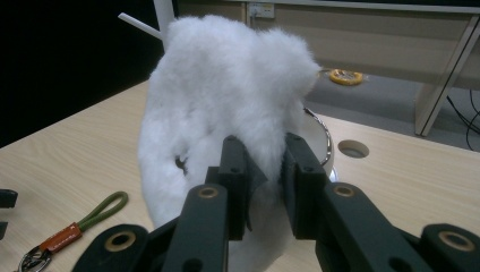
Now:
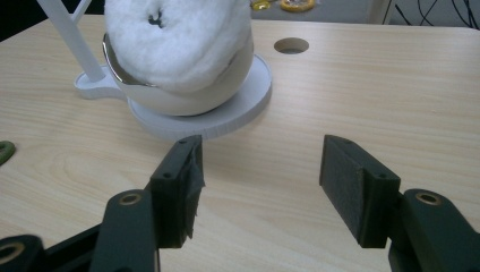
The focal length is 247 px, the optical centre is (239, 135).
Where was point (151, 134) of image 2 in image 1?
hidden
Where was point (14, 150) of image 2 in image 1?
[127, 200]
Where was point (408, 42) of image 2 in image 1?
[462, 166]
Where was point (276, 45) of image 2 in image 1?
[339, 145]
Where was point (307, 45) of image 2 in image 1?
[367, 152]
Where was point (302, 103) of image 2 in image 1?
hidden
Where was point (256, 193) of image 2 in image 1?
out of view
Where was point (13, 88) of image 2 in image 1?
[124, 142]
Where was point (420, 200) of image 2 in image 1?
on the gripper
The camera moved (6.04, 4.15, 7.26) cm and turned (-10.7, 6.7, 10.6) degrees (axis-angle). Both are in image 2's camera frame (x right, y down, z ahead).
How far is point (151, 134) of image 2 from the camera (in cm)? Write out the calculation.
Same point in image 1: hidden, so can't triangulate
Depth by eye ≈ 25.9 cm
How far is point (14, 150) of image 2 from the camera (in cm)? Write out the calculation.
Same point in image 1: (127, 200)
Lens distortion: small
Corrected for the turn = (127, 200) rotated by (10.7, -6.7, -10.6) degrees = (106, 177)
Parallax in x = 106 - 14 = 92 px
Pixels from centre = 106 - 239 = -133 px
Depth = (focal length × move right - pixels from centre × move ahead) / parallax = (247 × 6.04 - (-133) × 7.26) / 92 = (1491.88 - (-965.58)) / 92 = 2457.46 / 92 = 26.7 cm
